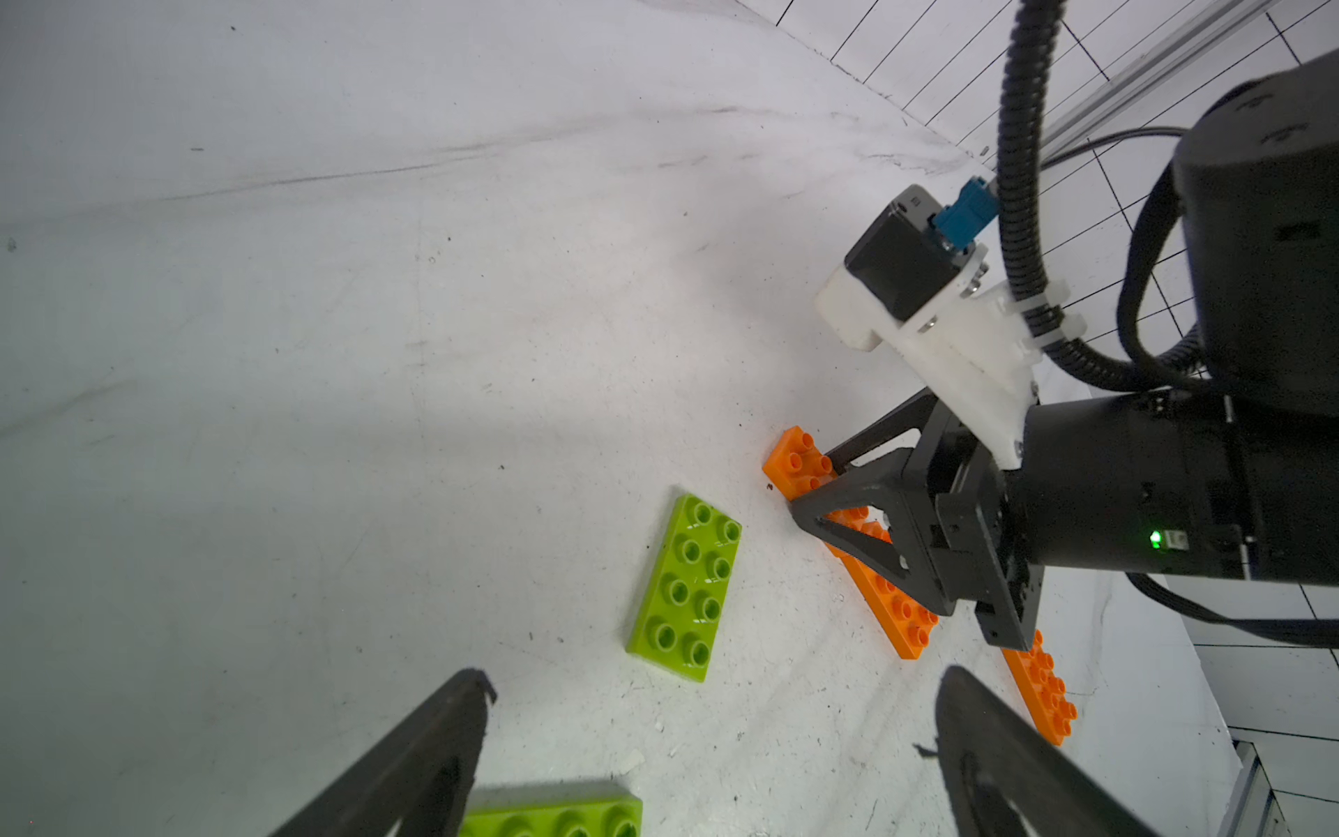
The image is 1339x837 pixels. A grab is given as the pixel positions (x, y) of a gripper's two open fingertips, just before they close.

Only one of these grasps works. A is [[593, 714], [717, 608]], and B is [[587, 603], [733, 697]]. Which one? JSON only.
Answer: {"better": "B", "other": "finger_hits_object"}

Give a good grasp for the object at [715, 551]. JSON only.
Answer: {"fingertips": [[631, 552], [735, 610]]}

